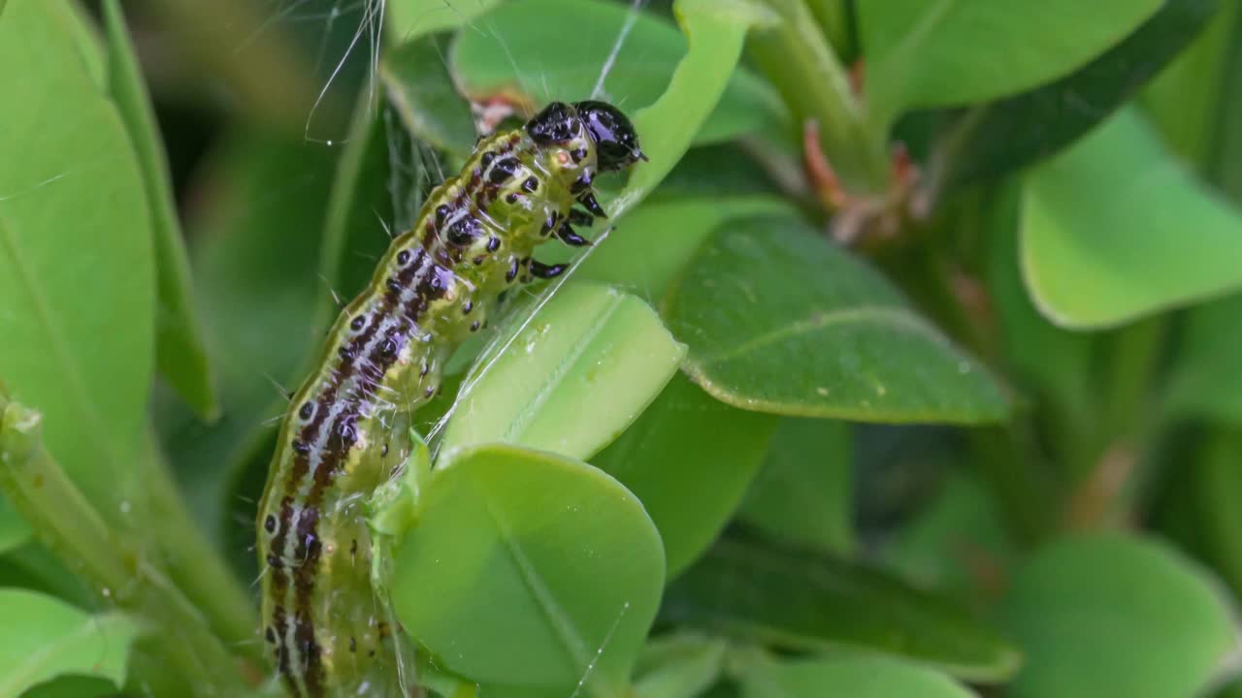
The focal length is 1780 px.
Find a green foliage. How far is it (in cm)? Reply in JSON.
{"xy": [816, 332], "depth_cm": 7.4}
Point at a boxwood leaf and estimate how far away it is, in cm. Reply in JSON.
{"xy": [830, 611], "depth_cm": 8.5}
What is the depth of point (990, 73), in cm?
7.9
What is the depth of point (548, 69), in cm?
8.0
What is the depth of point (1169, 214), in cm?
8.6
